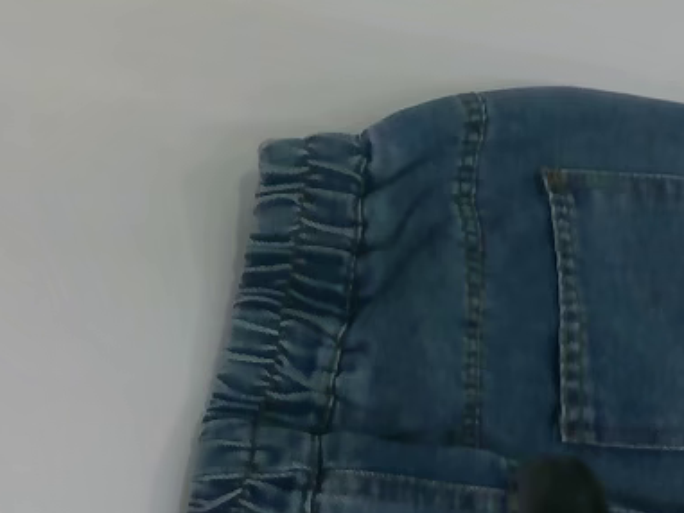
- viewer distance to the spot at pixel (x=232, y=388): 38.3cm.
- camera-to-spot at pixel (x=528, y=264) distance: 43.8cm.
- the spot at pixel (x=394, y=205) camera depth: 42.0cm.
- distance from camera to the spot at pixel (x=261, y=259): 39.9cm.
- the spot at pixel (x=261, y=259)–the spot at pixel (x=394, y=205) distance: 5.7cm.
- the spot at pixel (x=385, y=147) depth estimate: 42.2cm.
